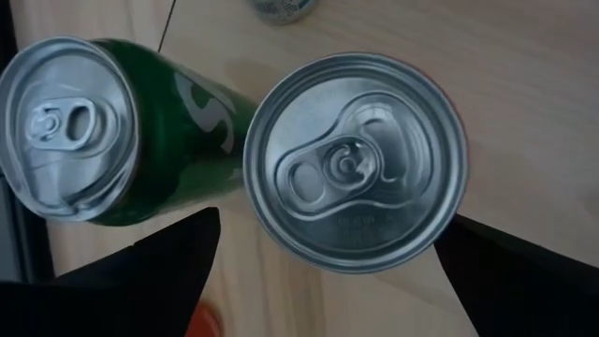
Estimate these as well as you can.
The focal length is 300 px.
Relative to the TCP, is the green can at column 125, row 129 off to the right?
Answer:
No
